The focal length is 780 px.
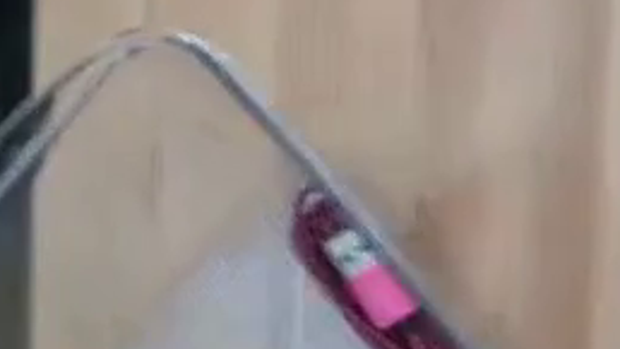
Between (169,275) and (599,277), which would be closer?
(599,277)

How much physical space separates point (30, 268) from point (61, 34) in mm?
90

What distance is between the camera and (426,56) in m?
0.24

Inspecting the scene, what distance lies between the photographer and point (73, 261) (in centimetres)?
28.5

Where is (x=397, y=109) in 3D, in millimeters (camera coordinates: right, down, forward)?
(26, -19, 246)

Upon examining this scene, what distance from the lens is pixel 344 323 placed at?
24.4cm

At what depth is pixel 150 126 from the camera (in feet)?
0.91

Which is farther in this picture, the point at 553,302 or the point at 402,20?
the point at 402,20

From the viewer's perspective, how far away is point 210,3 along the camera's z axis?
27.4 cm

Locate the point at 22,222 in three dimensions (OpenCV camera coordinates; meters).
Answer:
(-0.112, 0.018, 0.295)

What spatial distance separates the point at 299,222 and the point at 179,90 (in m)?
0.07

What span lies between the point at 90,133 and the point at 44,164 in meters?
0.02

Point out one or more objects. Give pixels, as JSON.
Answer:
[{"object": "clear tray", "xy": [61, 251]}]

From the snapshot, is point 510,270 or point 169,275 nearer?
point 510,270

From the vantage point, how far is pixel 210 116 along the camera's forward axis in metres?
0.27

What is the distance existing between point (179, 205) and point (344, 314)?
7.1cm

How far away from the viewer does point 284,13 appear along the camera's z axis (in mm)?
263

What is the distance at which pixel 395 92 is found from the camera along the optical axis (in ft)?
0.81
